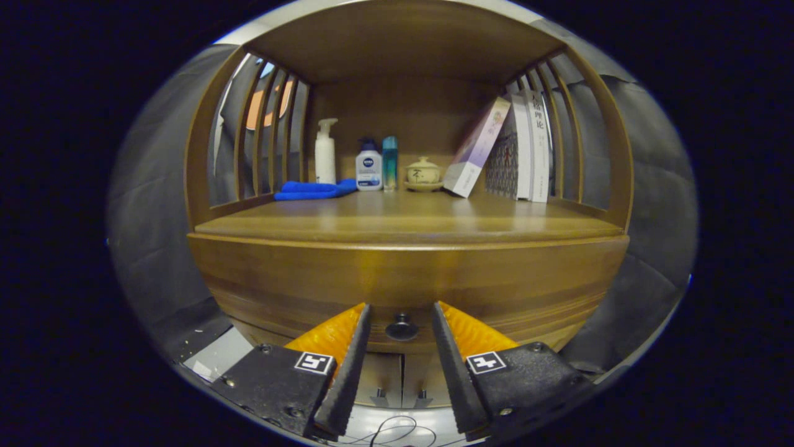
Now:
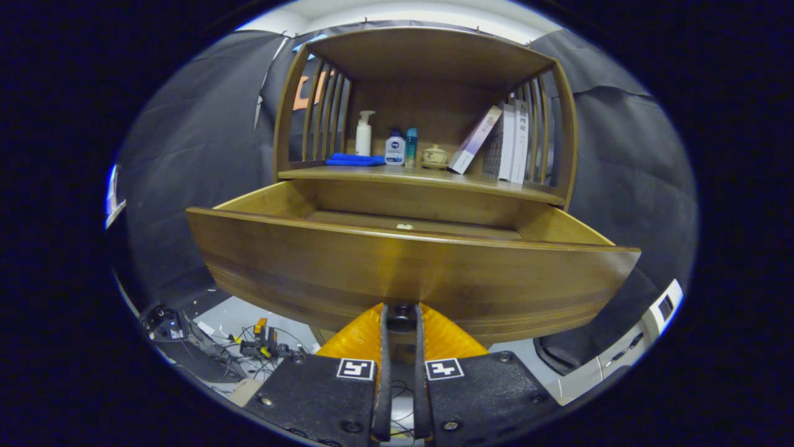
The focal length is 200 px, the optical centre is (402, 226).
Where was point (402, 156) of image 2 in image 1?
[380, 177]
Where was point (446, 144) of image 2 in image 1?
[437, 156]
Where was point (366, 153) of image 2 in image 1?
[329, 177]
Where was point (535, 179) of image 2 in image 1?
[567, 195]
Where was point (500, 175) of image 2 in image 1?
[518, 193]
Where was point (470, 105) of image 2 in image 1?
[461, 102]
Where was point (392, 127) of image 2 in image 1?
[363, 138]
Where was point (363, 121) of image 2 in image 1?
[323, 134]
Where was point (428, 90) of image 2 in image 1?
[405, 87]
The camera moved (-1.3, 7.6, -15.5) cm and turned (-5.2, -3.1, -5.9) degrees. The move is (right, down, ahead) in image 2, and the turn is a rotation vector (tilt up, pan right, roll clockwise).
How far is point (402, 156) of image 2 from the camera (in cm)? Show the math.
In image 1: (380, 177)
Lens distortion: too large to triangulate
Estimated depth ≈ 57.6 cm
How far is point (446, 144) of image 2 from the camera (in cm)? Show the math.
In image 1: (437, 156)
Lens distortion: too large to triangulate
Estimated depth ≈ 58.0 cm
